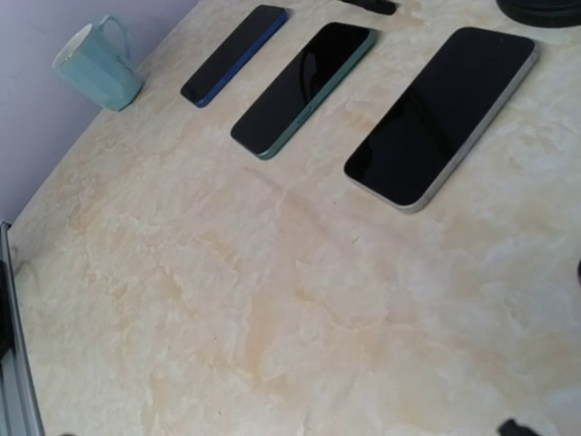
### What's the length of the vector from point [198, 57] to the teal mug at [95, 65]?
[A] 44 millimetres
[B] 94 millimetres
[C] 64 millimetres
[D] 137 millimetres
D

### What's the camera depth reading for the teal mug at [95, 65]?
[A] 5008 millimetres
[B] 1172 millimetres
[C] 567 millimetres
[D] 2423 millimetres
C

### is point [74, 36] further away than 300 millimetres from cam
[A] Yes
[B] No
A

